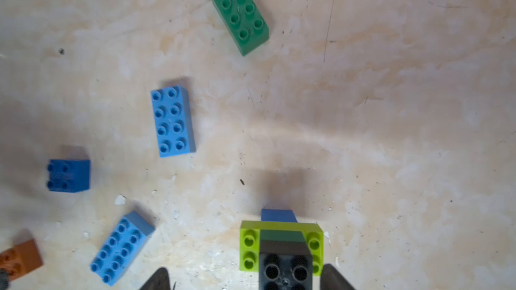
**Question:** Is the breadth of the bottom blue brick at [133, 230] smaller than 0.076 m?
**Answer:** Yes.

**Question:** How far is the bottom blue brick at [133, 230] from where the picture was taken (metres)?
**Answer:** 0.22 m.

